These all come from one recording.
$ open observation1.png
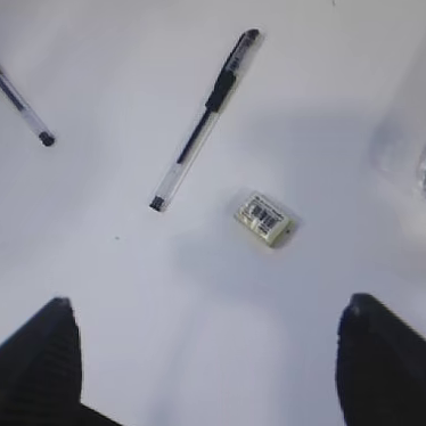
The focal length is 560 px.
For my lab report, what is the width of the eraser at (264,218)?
0.024 metres.

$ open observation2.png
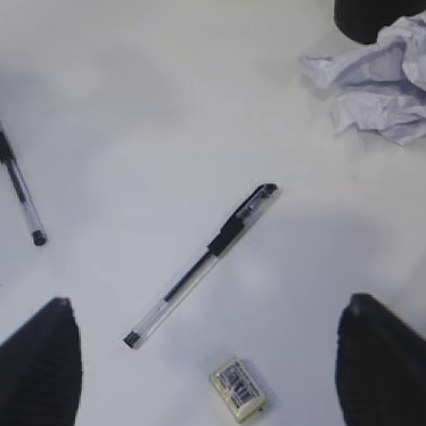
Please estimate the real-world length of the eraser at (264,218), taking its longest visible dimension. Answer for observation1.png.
0.033 metres.

